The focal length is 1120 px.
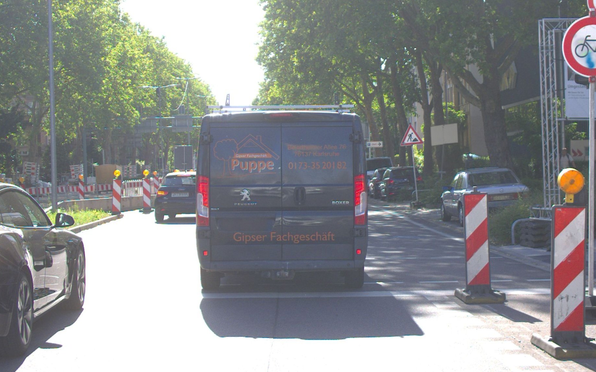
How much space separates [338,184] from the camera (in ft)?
41.3

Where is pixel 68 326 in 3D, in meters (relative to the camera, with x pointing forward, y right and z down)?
(10.76, -2.21, 1.34)

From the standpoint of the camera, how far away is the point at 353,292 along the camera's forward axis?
43.7 ft

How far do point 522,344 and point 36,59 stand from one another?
55750 millimetres

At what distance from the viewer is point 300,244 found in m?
12.6

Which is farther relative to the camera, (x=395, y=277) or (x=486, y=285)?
(x=395, y=277)

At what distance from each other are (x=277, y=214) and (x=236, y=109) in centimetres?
174

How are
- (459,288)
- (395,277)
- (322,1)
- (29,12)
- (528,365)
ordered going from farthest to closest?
1. (29,12)
2. (322,1)
3. (395,277)
4. (459,288)
5. (528,365)

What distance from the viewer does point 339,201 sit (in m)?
12.6

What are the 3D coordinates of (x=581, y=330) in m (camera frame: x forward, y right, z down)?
(9.02, 2.29, 1.16)

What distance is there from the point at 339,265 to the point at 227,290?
1.71 m

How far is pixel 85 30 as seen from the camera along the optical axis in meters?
76.2

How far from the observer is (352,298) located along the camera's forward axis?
12613 millimetres

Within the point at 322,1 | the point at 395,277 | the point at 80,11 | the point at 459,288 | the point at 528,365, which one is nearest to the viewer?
the point at 528,365

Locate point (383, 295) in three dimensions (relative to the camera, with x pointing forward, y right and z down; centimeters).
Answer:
(1298, 100, 127)

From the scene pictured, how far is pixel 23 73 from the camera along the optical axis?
218 feet

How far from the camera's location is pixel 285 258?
498 inches

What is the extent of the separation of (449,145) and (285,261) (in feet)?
117

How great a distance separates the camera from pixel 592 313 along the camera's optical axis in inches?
356

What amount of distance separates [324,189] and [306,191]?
22cm

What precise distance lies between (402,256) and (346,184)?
6.37 m

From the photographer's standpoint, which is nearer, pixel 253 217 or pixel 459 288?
pixel 253 217

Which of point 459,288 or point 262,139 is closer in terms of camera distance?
point 262,139
